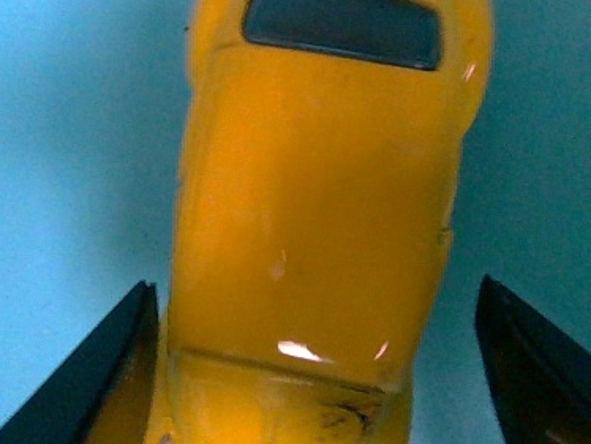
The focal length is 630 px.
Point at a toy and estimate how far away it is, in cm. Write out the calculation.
Pixel: (338, 57)
Edges: (180, 167), (449, 225)
Size in the image = √((449 − 180)² + (225 − 167)²) = 275 px
True size ≈ 3.8 cm
Depth = focal length × true size ÷ size in the image = 630 × 3.8 ÷ 275 = 8.7 cm
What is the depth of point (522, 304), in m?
0.087
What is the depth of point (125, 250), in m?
0.131
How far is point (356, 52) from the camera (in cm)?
8.5
